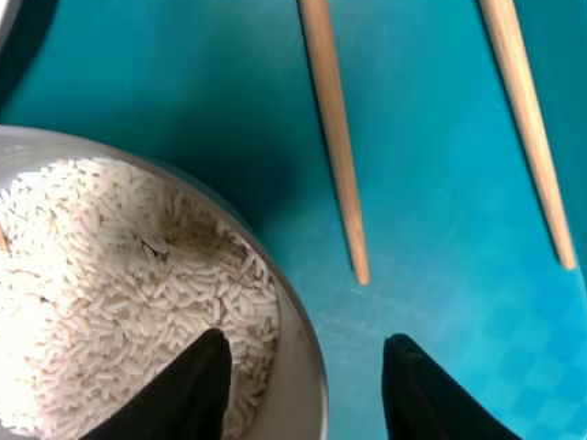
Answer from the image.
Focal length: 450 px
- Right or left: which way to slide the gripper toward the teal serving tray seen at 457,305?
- Right.
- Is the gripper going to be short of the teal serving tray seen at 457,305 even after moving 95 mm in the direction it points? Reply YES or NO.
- NO.
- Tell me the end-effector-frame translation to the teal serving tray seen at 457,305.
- Right: 49 mm, down: 22 mm, forward: 42 mm.
